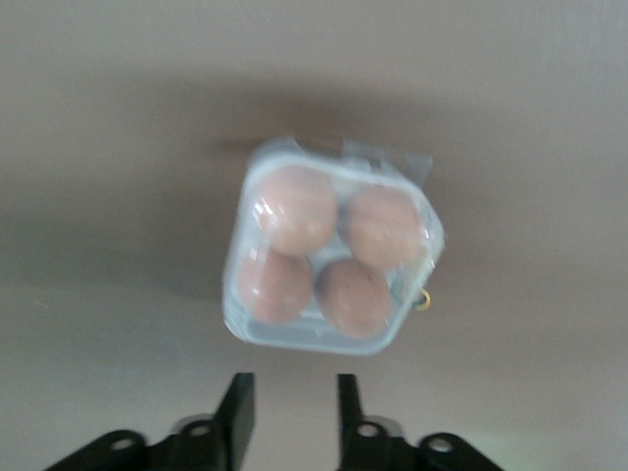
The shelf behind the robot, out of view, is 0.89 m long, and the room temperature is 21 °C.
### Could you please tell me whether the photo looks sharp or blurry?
The photo looks rather blurry.

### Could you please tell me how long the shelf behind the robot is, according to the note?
0.89 m

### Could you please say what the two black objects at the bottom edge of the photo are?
The gripper's fingers

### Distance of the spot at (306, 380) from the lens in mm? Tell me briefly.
The spot at (306, 380) sits 330 millimeters from the camera.

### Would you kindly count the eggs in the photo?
There are four eggs.

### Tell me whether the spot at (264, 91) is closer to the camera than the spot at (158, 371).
Yes.

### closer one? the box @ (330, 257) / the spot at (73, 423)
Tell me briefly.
Of the box @ (330, 257) and the spot at (73, 423), nearest the camera position is the box @ (330, 257).

